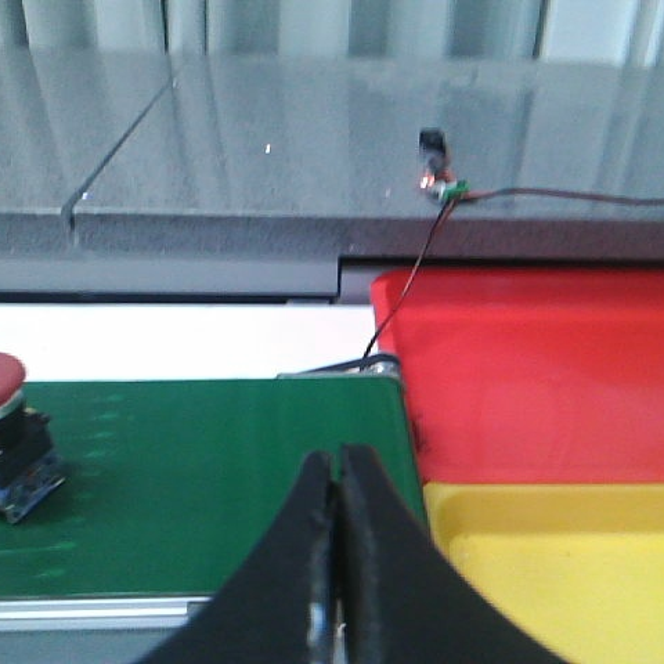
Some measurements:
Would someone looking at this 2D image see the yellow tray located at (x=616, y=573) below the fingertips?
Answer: yes
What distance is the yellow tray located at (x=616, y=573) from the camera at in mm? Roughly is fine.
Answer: 384
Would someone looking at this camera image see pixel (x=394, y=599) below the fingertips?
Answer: yes
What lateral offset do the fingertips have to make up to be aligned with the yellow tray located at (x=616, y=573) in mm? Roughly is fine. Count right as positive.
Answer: 154
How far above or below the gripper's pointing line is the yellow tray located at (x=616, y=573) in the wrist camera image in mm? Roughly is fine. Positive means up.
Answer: -199
